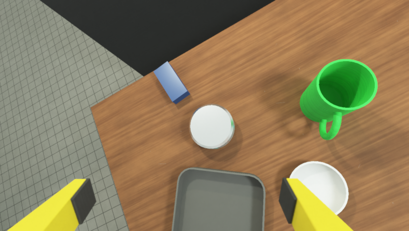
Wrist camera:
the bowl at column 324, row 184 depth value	34.2 cm
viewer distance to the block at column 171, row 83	42.6 cm
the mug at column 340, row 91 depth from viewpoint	35.7 cm
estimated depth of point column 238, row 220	36.1 cm
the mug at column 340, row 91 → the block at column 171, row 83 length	31.7 cm
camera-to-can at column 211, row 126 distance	37.3 cm
